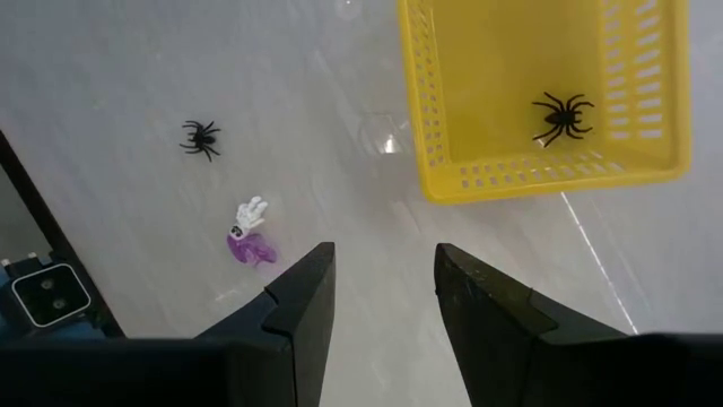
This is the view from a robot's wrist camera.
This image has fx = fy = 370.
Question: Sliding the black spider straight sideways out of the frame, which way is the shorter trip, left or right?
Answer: right

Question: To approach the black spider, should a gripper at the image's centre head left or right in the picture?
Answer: right

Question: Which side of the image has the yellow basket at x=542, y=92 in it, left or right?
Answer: right

